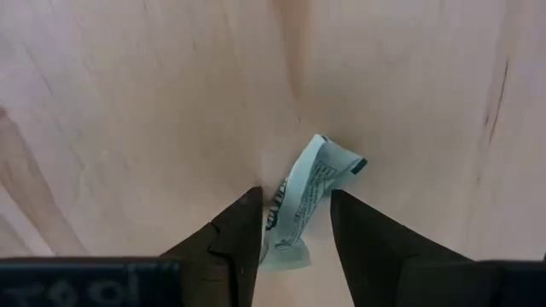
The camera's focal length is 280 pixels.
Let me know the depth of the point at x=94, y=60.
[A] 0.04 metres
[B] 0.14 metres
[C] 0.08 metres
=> C
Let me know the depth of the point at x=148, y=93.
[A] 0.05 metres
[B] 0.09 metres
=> B
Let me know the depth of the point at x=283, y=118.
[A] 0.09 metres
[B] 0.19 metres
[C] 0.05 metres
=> A
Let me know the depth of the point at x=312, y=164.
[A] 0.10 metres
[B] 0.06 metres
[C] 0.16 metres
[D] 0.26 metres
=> A
